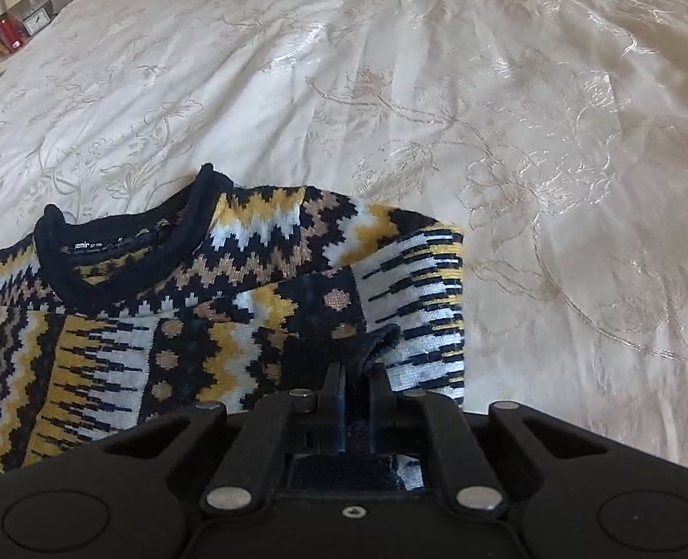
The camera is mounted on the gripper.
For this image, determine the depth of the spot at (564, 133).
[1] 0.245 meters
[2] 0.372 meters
1
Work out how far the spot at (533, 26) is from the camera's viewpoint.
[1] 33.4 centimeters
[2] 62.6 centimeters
1
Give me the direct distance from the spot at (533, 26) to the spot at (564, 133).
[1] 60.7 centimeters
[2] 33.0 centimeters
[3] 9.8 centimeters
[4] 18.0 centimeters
4
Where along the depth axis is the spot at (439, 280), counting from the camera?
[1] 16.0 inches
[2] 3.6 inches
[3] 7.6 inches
3
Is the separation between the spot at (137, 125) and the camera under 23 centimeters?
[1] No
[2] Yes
1
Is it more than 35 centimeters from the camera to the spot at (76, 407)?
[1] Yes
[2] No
2
